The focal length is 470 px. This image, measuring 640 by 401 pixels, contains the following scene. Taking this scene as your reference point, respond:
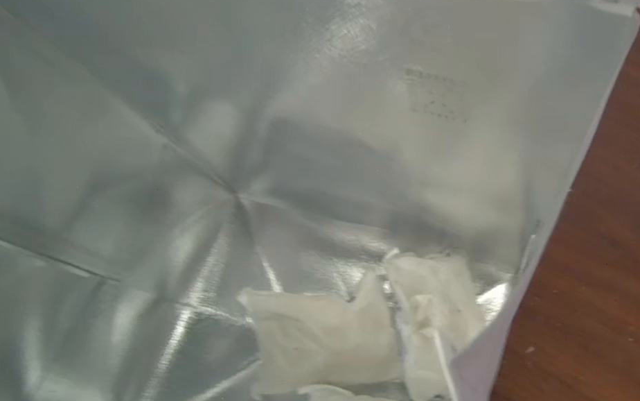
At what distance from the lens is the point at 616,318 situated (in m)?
0.297

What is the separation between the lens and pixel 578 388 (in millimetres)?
289

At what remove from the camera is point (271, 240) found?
0.387 m

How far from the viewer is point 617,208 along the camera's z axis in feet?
1.070

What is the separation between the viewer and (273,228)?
389 millimetres

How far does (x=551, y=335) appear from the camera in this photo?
307 mm

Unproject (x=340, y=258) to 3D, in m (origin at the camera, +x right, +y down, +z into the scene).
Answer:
(0.019, 0.041, 0.365)

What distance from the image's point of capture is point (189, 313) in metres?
0.386

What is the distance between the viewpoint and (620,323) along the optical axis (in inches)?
11.62

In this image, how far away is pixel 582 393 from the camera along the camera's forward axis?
288 millimetres
